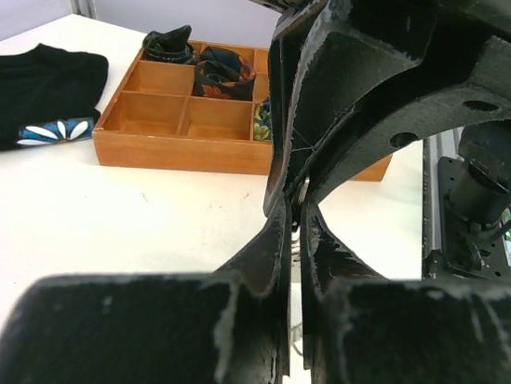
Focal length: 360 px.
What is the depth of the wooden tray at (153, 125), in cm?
43.5
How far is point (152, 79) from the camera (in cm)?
51.9
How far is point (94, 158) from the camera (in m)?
0.423
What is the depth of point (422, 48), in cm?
7.6
